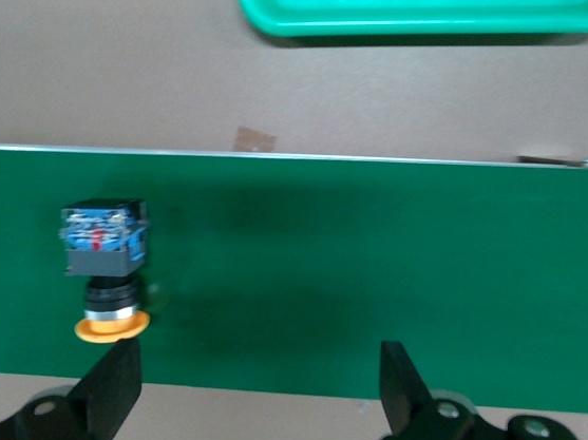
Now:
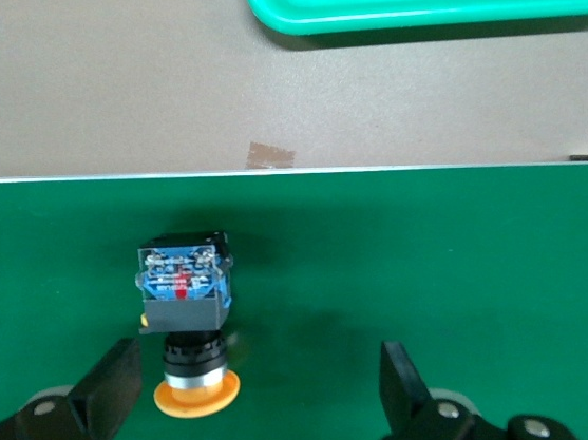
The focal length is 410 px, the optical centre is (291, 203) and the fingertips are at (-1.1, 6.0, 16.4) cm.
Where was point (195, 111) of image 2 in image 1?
[192, 96]
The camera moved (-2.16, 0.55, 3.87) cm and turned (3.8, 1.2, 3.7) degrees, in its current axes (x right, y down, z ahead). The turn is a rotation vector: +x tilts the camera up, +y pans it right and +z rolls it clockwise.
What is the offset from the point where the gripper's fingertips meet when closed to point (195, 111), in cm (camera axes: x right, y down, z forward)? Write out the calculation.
Same point in image 1: (192, 96)
Lens distortion: small
With the camera's turn undone = (192, 96) rotated by (-3.8, -1.2, -3.7) degrees = (179, 131)
Disparity in y = 131 - 111 = 20 px
Pixels from centre = 131 - 203 = -72 px
Depth = (focal length × move down - pixels from centre × move ahead) / disparity = (410 × 0.55 - (-72) × 3.87) / 20 = (225.5 - (-278.64)) / 20 = 504.14 / 20 = 25.2 cm
Right of the camera = (x - centre x) × depth / focal length = (195 - 291) × 25.2 / 410 = -5.9 cm
Down from the camera = (y - centre y) × depth / focal length = (111 - 203) × 25.2 / 410 = -5.7 cm
From the fingertips = (right, down, depth) - fingertips = (-5.9, -5.7, 25.2) - (-1.1, 6.0, 16.4) = (-4.8, -11.7, 8.8) cm
Between the fingers? no
